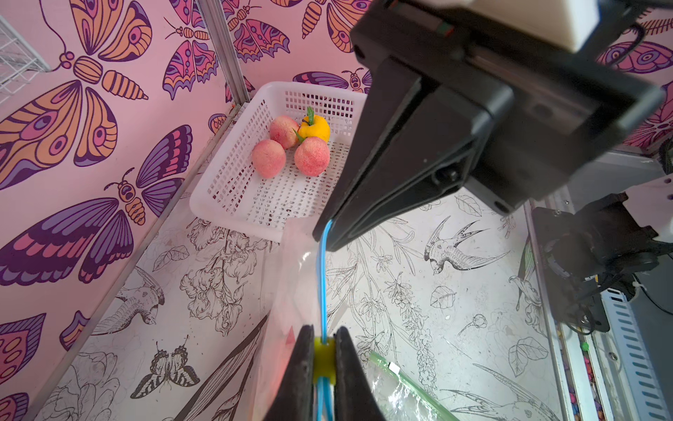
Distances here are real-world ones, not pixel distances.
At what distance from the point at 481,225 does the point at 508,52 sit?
460 mm

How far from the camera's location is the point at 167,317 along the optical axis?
15.42 inches

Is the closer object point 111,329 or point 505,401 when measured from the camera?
point 505,401

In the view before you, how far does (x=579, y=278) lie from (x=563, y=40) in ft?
1.611

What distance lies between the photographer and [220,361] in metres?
0.358

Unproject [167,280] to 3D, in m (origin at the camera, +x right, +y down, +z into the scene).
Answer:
(-0.282, 0.124, 0.422)

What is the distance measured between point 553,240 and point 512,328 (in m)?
0.176

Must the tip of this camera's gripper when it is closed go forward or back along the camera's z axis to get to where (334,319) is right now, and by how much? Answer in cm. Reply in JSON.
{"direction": "forward", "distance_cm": 29.0}

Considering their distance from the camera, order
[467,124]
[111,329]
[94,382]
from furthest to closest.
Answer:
1. [111,329]
2. [94,382]
3. [467,124]

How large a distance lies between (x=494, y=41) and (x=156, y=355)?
1.656 ft

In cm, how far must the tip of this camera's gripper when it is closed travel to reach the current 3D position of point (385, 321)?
32.7

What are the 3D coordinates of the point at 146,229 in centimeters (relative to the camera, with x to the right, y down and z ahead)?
(-37.1, 4.5, 48.9)

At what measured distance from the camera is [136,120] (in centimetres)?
43.2

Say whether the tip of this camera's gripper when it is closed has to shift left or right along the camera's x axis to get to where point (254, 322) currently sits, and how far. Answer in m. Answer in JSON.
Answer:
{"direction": "left", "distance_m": 0.116}

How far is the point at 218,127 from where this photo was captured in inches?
25.58

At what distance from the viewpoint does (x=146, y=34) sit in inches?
16.61

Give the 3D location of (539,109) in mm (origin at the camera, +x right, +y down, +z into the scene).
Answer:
(72, -30, 79)

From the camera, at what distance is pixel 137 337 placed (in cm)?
37.7

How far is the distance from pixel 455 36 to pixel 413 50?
0.015 metres

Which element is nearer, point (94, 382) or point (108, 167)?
point (94, 382)

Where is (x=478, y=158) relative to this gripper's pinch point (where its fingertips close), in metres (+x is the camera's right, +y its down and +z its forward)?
(0.072, -0.072, 0.016)

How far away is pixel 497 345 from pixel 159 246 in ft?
1.987

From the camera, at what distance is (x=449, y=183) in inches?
4.59

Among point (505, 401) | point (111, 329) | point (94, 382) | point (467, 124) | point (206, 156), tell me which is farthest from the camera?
point (206, 156)

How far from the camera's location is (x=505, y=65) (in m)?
0.082

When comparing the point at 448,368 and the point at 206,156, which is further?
the point at 206,156

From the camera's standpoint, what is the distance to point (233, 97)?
690 millimetres
